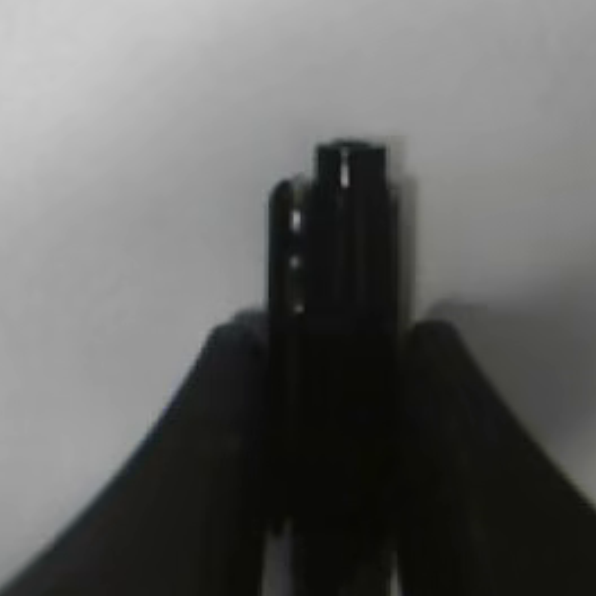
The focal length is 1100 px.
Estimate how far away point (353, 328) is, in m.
0.110
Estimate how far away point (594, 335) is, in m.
0.120
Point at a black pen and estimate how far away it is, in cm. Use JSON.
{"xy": [335, 220], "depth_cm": 10.9}
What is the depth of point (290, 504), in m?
0.113
